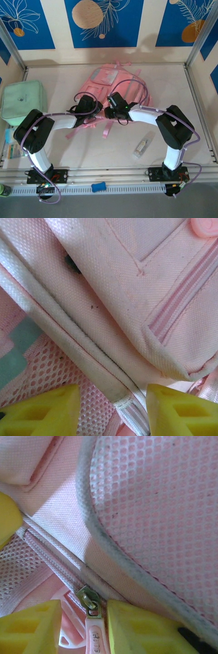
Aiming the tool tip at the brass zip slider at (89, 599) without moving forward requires zero centimetres right and one centimetre up.
